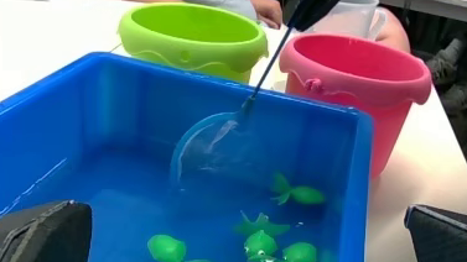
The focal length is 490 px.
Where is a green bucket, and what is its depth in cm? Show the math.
Location: (217, 53)
Edges: (120, 22), (266, 52)
Size in the image = sqrt((266 - 120)**2 + (52 - 22)**2) = 149 px
True size ~ 10.9 cm
Depth = focal length * true size / size in the image = 490 * 10.9 / 149 = 35.8 cm
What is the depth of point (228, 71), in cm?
34.9
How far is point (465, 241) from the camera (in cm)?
7.8
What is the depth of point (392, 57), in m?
0.418
